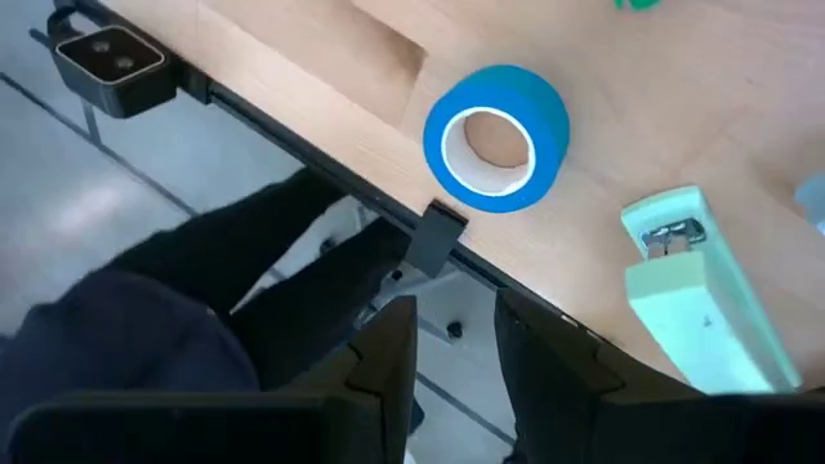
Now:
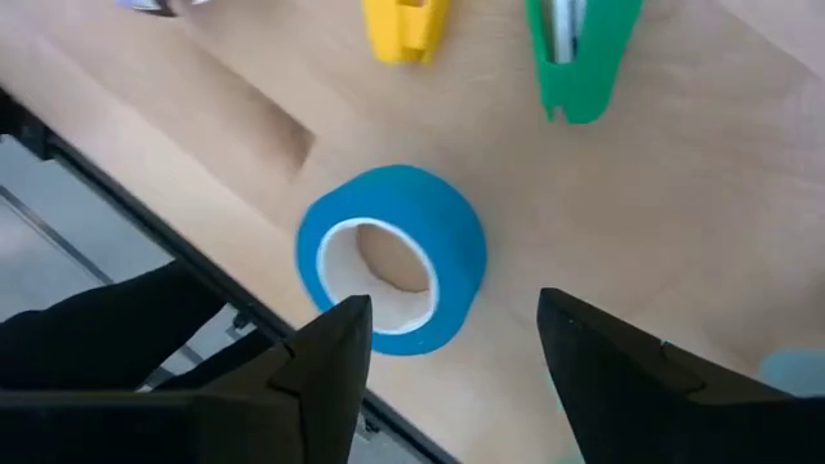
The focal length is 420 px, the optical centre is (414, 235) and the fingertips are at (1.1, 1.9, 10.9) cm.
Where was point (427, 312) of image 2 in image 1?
[525, 176]
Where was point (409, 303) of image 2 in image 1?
[507, 175]
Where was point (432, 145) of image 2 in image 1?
[524, 43]
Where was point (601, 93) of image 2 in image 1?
out of view
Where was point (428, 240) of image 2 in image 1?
[526, 120]
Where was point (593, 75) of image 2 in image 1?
out of view
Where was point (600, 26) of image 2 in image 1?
out of view
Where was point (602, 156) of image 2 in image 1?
[662, 34]
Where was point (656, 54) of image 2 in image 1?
out of view
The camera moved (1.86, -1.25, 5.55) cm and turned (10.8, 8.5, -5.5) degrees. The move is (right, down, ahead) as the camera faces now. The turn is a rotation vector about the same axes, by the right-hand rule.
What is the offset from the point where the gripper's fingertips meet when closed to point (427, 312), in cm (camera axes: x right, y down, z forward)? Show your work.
In image 1: (525, 176)
Lens distortion: small
With the camera's turn undone = (525, 176) rotated by (-10.8, -8.5, 5.5) degrees = (461, 264)
Disparity in y = 264 - 312 = -48 px
Pixels from centre = 264 - 235 = 29 px
Depth = (focal length * move down - pixels from centre * move ahead) / disparity = (420 * (-1.25) - 29 * 5.55) / (-48) = (-525 - 160.95) / (-48) = -685.95 / (-48) = 14.3 cm
Right of the camera = (x - centre x) * depth / focal length = (427 - 414) * 14.3 / 420 = 0.4 cm
Down from the camera = (y - centre y) * depth / focal length = (312 - 235) * 14.3 / 420 = 2.6 cm
Offset = (right, down, depth) - fingertips = (0.4, 2.6, 14.3) - (1.1, 1.9, 10.9) = (-0.7, 0.7, 3.4) cm
If I closed now, would that point be between the fingertips? no
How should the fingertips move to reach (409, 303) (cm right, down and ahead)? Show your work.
In image 1: (507, 175)
Lens distortion: small
With the camera's turn undone = (507, 175) rotated by (-10.8, -8.5, 5.5) degrees = (444, 261)
Disparity in y = 261 - 303 = -42 px
Pixels from centre = 261 - 235 = 26 px
Depth = (focal length * move down - pixels from centre * move ahead) / disparity = (420 * (-1.25) - 26 * 5.55) / (-42) = (-525 - 144.3) / (-42) = -669.3 / (-42) = 15.9 cm
Right of the camera = (x - centre x) * depth / focal length = (409 - 414) * 15.9 / 420 = -0.2 cm
Down from the camera = (y - centre y) * depth / focal length = (303 - 235) * 15.9 / 420 = 2.6 cm
Offset = (right, down, depth) - fingertips = (-0.2, 2.6, 15.9) - (1.1, 1.9, 10.9) = (-1.3, 0.7, 5.0) cm
If I closed now, would that point be between the fingertips? no
